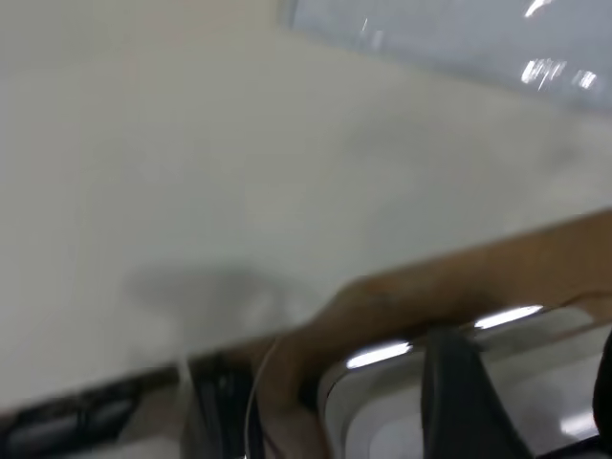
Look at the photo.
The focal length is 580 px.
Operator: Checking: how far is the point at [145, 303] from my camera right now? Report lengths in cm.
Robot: 47.8 cm
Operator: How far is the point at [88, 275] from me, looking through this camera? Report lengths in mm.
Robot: 472 mm
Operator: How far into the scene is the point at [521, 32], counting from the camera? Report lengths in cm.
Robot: 53.3 cm
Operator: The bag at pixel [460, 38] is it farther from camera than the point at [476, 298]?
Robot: no
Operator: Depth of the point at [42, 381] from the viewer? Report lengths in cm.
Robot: 46.3 cm
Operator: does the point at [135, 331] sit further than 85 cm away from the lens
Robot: no
